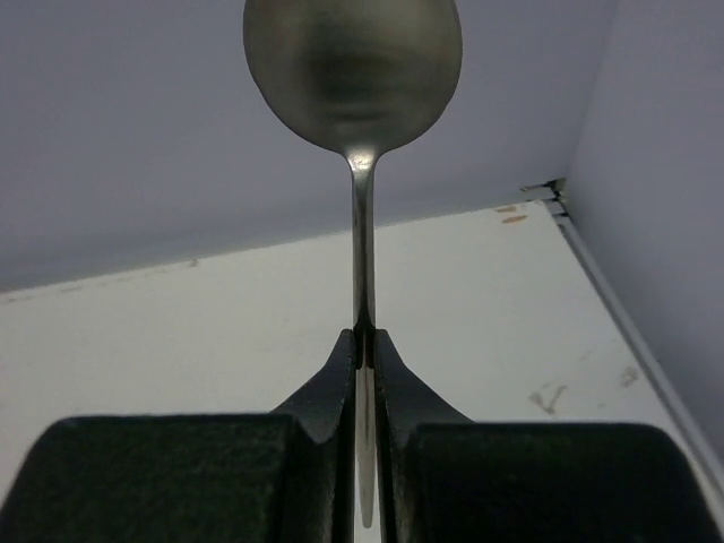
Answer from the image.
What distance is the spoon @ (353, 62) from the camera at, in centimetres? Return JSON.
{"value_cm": 11.2}
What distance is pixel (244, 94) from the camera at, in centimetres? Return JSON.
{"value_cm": 44.9}
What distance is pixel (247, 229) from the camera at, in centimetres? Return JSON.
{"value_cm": 58.0}
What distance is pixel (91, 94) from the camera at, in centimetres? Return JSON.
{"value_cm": 42.7}
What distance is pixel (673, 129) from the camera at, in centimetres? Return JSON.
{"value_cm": 39.2}
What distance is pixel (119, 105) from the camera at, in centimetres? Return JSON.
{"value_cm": 43.9}
